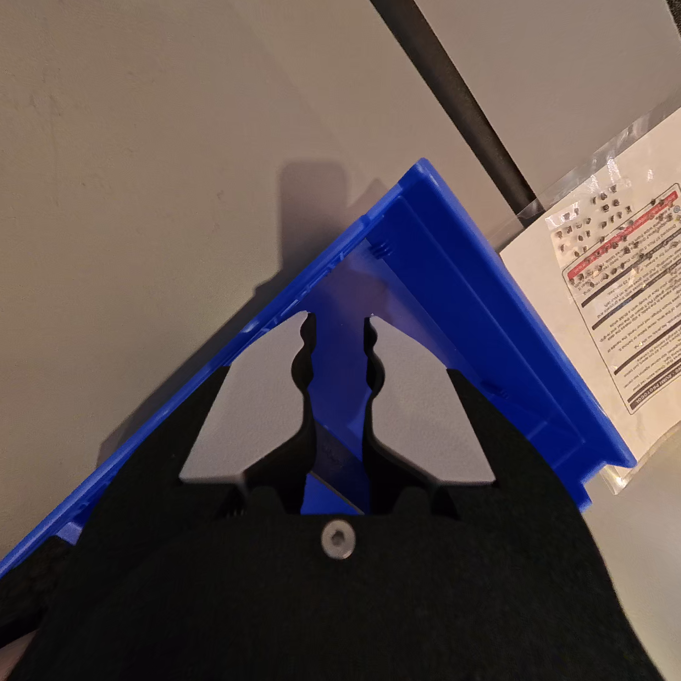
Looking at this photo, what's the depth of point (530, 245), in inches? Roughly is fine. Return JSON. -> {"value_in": 9}
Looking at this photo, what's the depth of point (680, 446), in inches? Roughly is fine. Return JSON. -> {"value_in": 12}
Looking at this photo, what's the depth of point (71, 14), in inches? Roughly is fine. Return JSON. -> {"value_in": 6}
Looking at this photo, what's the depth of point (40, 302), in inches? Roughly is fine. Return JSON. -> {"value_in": 8}
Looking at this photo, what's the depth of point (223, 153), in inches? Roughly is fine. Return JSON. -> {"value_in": 7}
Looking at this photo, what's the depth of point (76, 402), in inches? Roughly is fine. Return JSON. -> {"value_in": 8}
